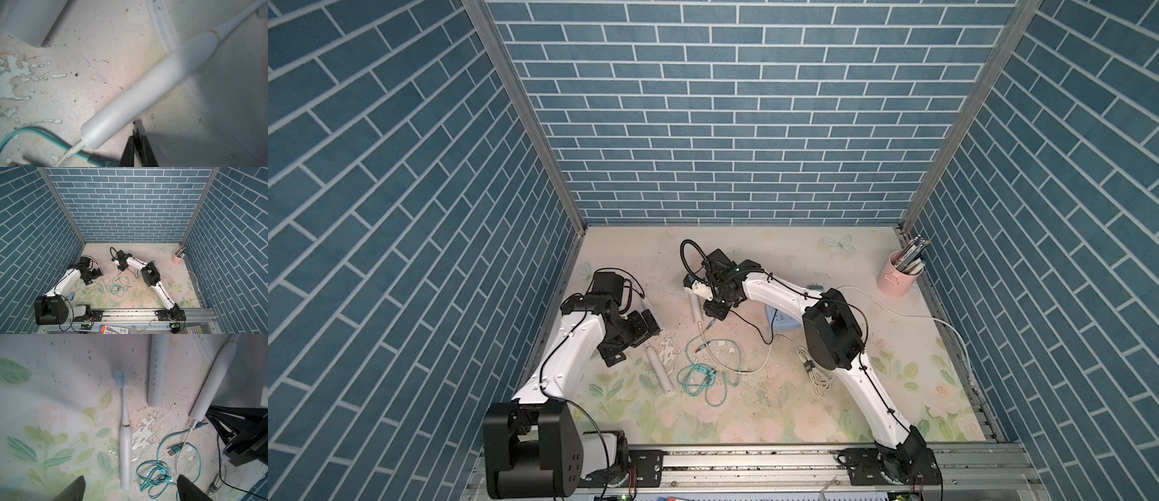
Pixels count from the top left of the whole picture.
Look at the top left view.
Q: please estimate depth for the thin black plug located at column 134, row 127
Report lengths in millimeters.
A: 95 mm
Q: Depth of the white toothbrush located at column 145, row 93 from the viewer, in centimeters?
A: 7.9 cm
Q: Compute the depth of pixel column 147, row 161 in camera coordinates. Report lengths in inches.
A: 2.5 in
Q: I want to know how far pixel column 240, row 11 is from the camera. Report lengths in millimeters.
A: 96 mm
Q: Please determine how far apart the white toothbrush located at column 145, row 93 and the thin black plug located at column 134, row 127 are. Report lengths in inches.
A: 1.5 in
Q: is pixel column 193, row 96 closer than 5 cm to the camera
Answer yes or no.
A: no
